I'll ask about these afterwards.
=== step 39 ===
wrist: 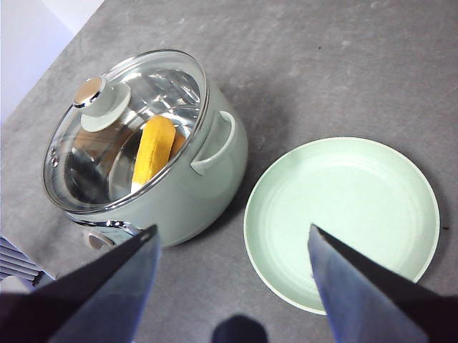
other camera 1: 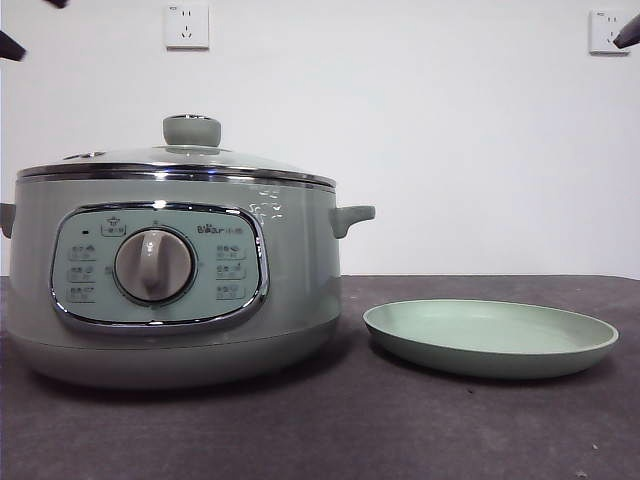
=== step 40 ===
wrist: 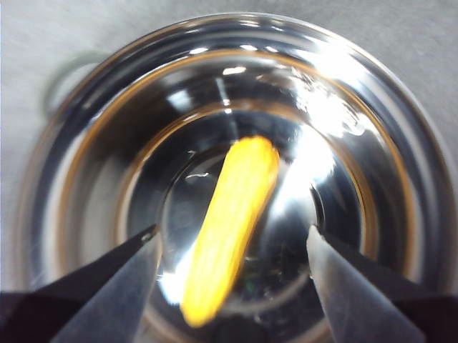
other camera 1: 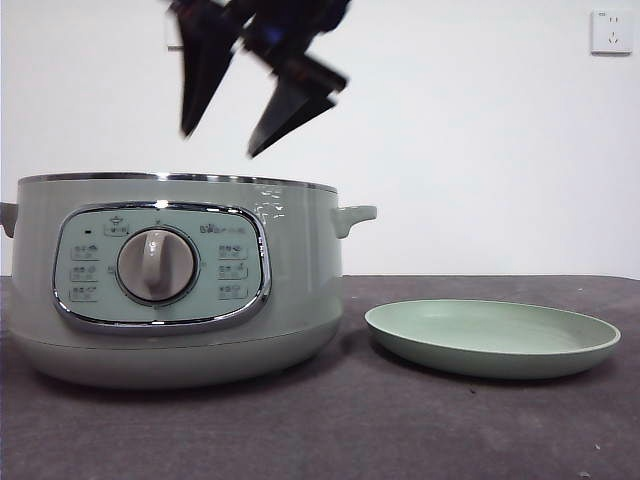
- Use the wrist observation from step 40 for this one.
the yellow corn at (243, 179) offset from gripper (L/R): right: 6 mm
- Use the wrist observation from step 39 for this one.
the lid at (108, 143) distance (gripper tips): 399 mm
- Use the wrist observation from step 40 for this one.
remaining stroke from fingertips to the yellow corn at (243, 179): 86 mm
